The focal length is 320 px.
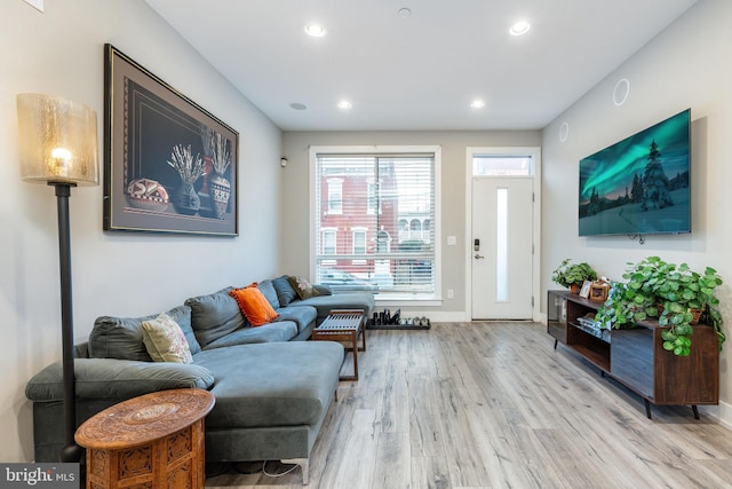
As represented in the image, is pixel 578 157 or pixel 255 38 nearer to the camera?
pixel 255 38

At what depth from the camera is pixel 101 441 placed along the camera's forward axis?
44.2 inches

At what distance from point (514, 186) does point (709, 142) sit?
2.50 m

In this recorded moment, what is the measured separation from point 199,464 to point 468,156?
451 centimetres

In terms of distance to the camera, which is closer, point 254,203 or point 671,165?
point 671,165

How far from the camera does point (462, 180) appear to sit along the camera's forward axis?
463cm

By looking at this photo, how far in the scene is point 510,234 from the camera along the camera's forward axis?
461cm

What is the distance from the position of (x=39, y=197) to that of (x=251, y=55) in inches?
77.3

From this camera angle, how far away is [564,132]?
396cm

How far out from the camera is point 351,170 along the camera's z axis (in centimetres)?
480

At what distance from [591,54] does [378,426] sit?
3.44m

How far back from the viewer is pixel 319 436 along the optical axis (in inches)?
76.5

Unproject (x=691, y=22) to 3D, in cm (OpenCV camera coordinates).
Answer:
(227, -155, 221)

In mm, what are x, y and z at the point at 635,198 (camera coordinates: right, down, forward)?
(2210, -375, 2605)

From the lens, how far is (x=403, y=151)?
469cm

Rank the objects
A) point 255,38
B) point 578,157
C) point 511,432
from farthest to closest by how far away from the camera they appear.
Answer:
point 578,157 → point 255,38 → point 511,432

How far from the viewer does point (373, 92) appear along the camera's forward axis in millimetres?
3432

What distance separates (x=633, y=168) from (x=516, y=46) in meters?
1.40

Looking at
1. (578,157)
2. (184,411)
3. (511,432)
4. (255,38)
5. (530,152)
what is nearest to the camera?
(184,411)

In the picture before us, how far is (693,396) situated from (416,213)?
3368 millimetres

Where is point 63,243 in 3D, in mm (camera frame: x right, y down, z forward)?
(-1236, -5, 1297)

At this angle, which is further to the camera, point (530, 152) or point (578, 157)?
point (530, 152)

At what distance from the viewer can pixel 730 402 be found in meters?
1.99
